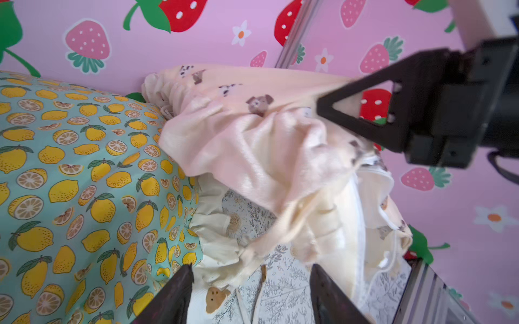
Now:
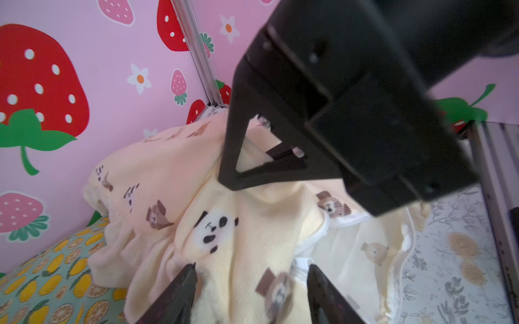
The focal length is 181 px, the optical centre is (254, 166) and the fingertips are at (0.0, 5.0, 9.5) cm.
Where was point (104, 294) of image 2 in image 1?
[156, 157]
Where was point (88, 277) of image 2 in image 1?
[145, 137]
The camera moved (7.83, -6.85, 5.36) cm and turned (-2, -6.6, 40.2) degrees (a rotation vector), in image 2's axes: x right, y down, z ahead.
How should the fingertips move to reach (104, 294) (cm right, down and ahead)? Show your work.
Same point in image 1: (156, 157)
Lens distortion: small
With the camera's turn undone = (156, 157) rotated by (2, 6.6, -40.2) degrees = (194, 207)
Parallax in x = 194 − 104 = 90 px
Pixels from centre = 194 − 254 = -60 px
Depth = (focal length × move right − pixels from centre × move ahead) / parallax = (181 × 7.83 − (-60) × 5.36) / 90 = (1417.23 − (-321.6)) / 90 = 1738.83 / 90 = 19.3 cm
Right of the camera ≈ -16.0 cm
Down from the camera ≈ 12.8 cm
From the fingertips = (right, down, depth) − fingertips = (-16.0, 12.8, 19.3) − (0.0, 5.0, 9.5) = (-16.0, 7.8, 9.8) cm
Between the fingers? no
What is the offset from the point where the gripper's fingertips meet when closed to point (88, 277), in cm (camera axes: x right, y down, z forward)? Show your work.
Same point in image 1: (145, 137)
Lens distortion: small
With the camera's turn undone = (145, 137) rotated by (2, 6.6, -40.2) degrees = (175, 199)
Parallax in x = 175 − 88 = 87 px
Pixels from centre = 175 − 254 = -79 px
Depth = (focal length × move right − pixels from centre × move ahead) / parallax = (181 × 7.83 − (-79) × 5.36) / 87 = (1417.23 − (-423.44)) / 87 = 1840.67 / 87 = 21.2 cm
Right of the camera ≈ -19.5 cm
Down from the camera ≈ 12.3 cm
From the fingertips = (right, down, depth) − fingertips = (-19.5, 12.3, 21.2) − (0.0, 5.0, 9.5) = (-19.5, 7.3, 11.7) cm
Between the fingers? no
